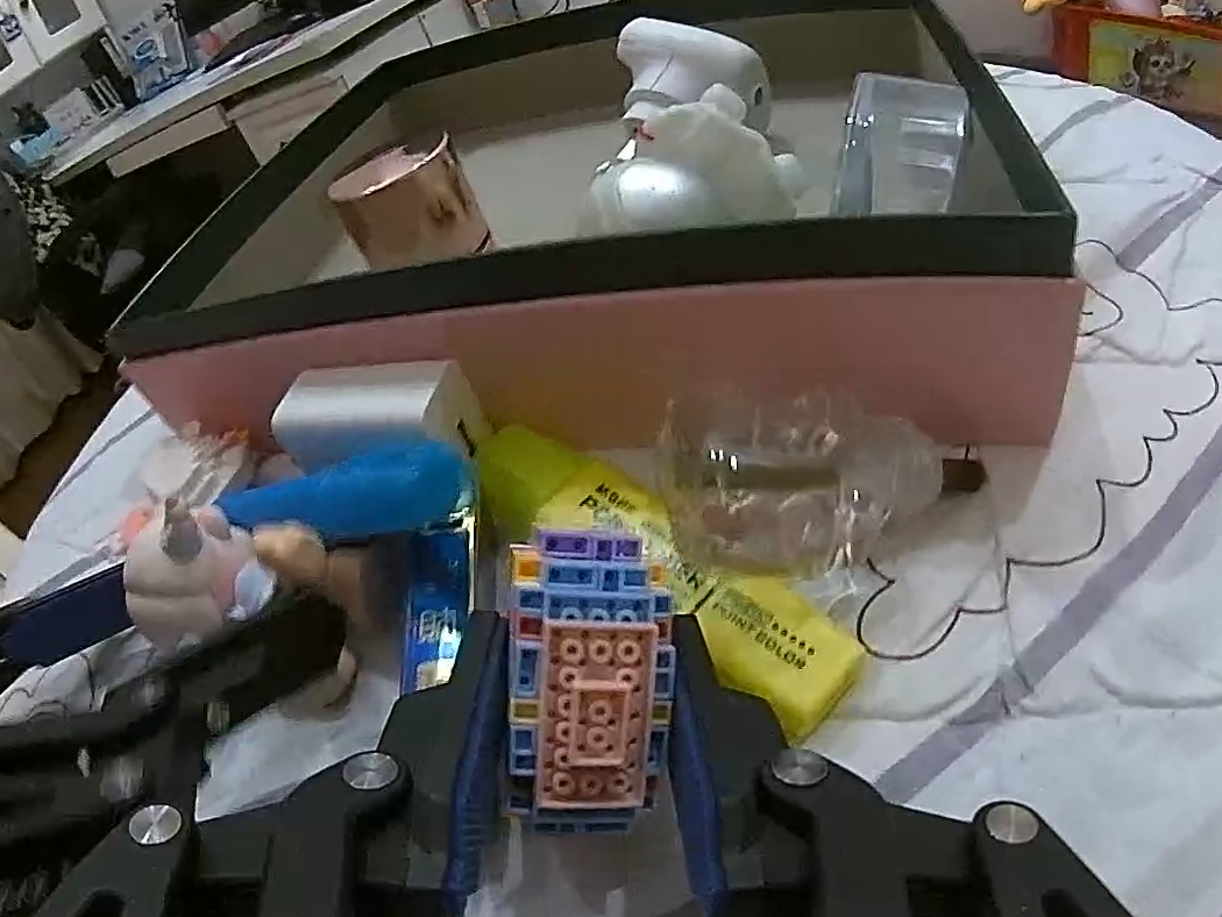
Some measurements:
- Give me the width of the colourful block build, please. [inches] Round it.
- roughly 1 inch
